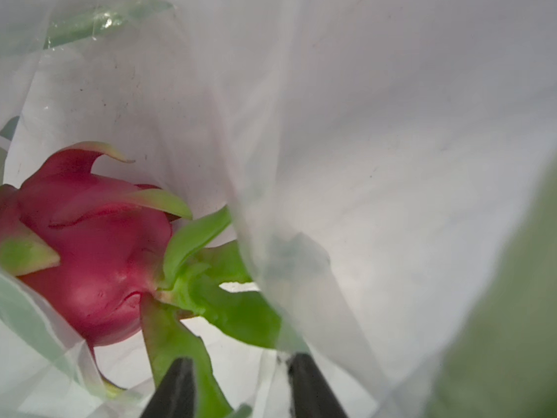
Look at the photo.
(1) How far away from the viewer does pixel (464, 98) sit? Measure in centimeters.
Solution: 20.5 cm from the camera.
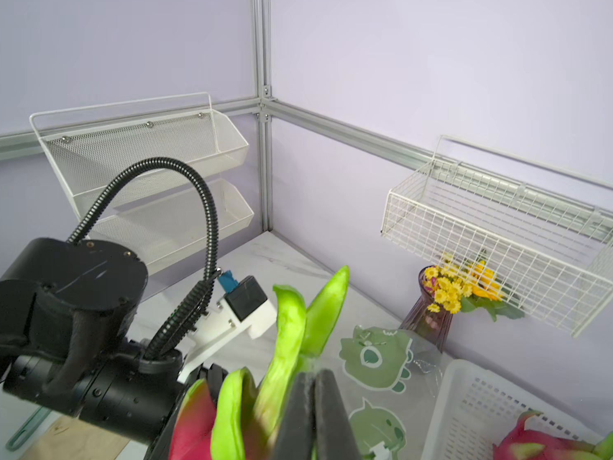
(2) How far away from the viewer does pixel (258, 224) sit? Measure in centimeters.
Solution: 97.0 cm from the camera.
